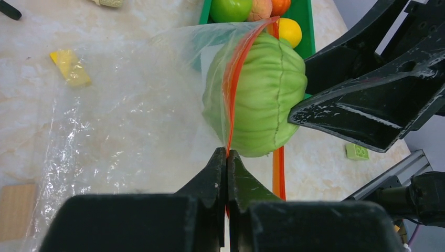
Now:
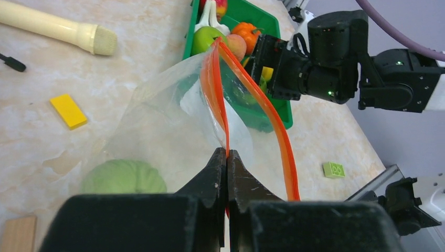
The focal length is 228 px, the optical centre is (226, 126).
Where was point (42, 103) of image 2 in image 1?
[41, 58]
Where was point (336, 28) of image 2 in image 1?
moved
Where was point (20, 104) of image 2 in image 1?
[15, 57]
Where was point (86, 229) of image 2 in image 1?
on the gripper
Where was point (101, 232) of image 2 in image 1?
on the gripper
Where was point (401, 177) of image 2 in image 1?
[426, 164]
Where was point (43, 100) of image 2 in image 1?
[42, 55]
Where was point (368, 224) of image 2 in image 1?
on the gripper
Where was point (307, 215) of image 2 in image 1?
on the gripper
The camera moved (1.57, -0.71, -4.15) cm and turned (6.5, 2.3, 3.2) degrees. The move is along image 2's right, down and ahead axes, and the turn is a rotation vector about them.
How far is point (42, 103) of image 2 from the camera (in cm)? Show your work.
Match in image 1: (41, 58)
Lens distortion: small
Without the rotation = (41, 58) rotated by (-6.5, -2.3, -3.2) degrees = (27, 94)
Disparity in x = 27 − 42 = -15 px
Pixels from centre = 27 − 226 = -199 px
Depth = (focal length × move right − pixels from centre × move ahead) / disparity = (228 × 1.57 − (-199) × (-4.15)) / (-15) = (357.96 − 825.85) / (-15) = -467.89 / (-15) = 31.2 cm
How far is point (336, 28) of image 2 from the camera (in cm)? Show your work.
Match in image 1: it moved, so can't triangulate
Depth by eye ≈ 26.5 cm
